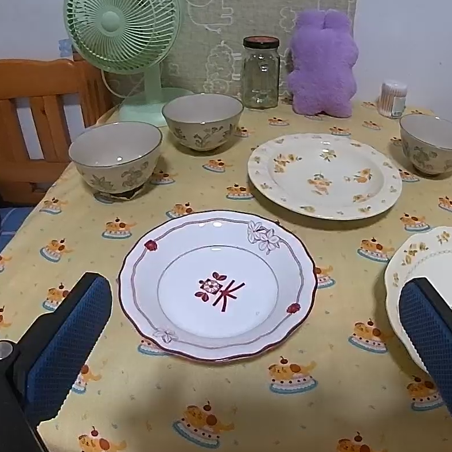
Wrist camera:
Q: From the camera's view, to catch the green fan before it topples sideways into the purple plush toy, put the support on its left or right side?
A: Right
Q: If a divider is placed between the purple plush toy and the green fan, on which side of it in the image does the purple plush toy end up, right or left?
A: Right
